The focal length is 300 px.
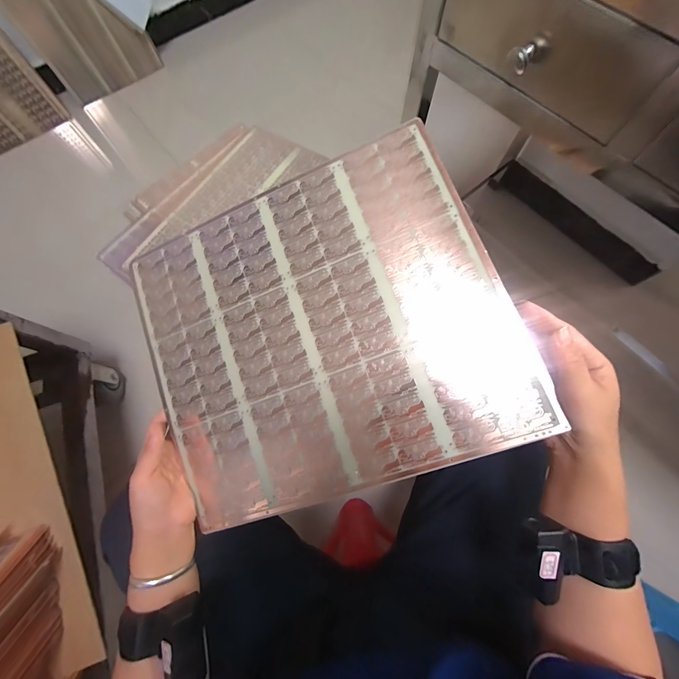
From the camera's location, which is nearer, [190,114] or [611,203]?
[611,203]

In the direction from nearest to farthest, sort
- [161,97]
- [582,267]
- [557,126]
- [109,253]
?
[557,126] < [109,253] < [582,267] < [161,97]

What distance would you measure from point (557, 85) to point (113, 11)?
4.930 feet

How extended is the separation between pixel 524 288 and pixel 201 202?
1153 mm

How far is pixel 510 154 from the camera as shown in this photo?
93.4cm

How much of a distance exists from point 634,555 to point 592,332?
39.12 inches

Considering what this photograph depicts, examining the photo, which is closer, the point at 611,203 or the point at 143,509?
the point at 143,509

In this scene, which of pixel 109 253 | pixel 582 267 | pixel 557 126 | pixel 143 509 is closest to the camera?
pixel 143 509

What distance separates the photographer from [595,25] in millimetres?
279

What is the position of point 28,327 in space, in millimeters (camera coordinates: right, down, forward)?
(-573, -22, 559)

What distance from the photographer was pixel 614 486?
0.811ft

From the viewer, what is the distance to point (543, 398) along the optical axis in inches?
10.50

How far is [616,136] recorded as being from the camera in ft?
1.020

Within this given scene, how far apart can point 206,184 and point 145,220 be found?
0.113m

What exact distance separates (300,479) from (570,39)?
1.684 ft

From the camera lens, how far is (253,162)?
50.9 centimetres

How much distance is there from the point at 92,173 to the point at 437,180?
164.4cm

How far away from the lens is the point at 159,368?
1.185 feet

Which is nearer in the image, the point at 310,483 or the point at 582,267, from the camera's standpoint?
the point at 310,483

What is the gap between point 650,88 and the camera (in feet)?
0.902

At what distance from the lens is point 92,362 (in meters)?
0.717

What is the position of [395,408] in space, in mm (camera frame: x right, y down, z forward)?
(54, 67, 295)

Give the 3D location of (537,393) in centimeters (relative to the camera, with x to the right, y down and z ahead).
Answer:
(17.5, 4.8, 26.8)
